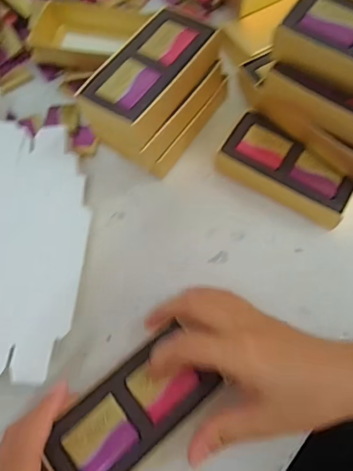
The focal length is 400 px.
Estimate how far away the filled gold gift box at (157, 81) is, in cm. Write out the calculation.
Edges: (197, 20), (96, 136)
True span: about 12.1 cm
Span in the image = sqrt((197 - 96)^2 + (136 - 20)^2) = 154 px
Depth = focal length * true span / span in the image = 400 * 12.1 / 154 = 31.4 cm
